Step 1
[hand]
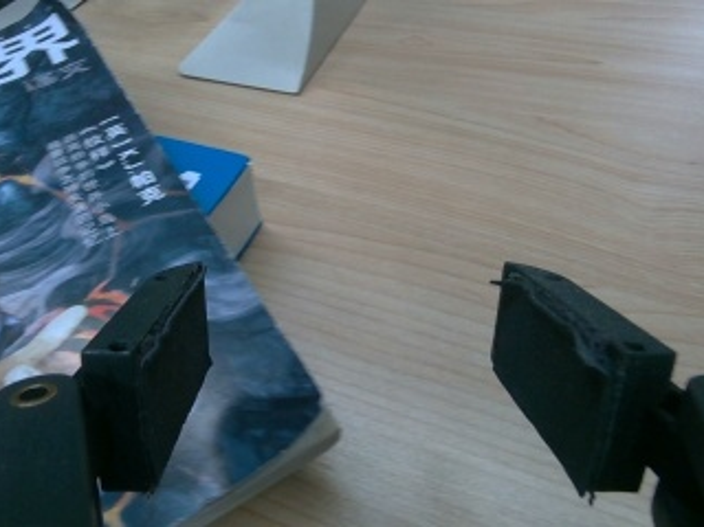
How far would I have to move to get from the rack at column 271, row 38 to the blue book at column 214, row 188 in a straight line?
17.3cm

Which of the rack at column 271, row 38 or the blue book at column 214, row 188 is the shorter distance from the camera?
The blue book

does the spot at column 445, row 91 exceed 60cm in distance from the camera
Nope

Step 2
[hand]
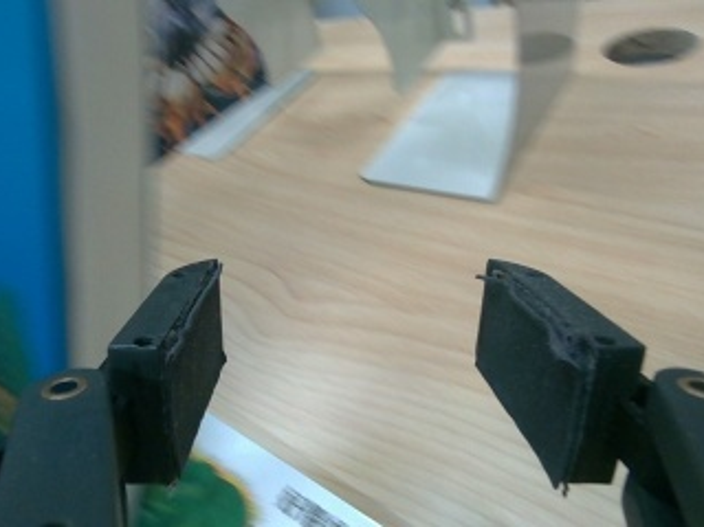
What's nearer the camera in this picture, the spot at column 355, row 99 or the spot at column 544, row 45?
The spot at column 544, row 45

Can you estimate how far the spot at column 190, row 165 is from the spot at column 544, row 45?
25.6cm

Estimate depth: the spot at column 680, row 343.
17.8cm

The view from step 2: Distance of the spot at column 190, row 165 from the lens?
36.8cm

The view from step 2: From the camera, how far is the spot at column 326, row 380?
20.1cm

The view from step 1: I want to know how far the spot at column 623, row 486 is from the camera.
7.5cm

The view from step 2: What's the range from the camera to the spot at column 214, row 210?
31.3cm

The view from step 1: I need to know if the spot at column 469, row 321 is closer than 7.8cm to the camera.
Nope

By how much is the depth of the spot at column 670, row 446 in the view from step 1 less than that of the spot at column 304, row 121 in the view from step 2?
30.1cm

